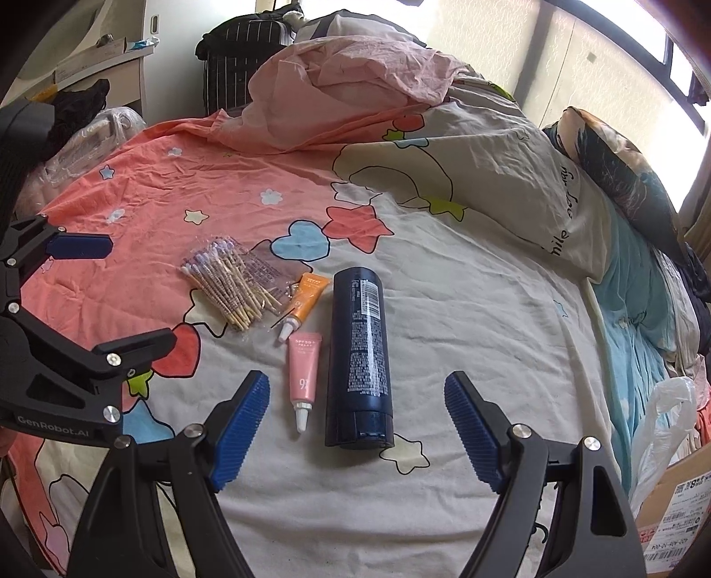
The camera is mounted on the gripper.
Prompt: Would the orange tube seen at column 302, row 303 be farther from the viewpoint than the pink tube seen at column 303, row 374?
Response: Yes.

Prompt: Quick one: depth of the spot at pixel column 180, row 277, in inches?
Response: Around 8.4 inches.

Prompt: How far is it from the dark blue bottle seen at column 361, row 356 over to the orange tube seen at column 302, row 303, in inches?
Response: Roughly 2.8 inches in a straight line.

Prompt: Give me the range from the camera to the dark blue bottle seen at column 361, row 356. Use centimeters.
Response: The depth is 16.9 centimeters.

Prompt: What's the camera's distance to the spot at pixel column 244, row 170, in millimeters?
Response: It's roughly 340 millimeters from the lens.

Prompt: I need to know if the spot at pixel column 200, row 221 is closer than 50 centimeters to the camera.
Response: Yes.

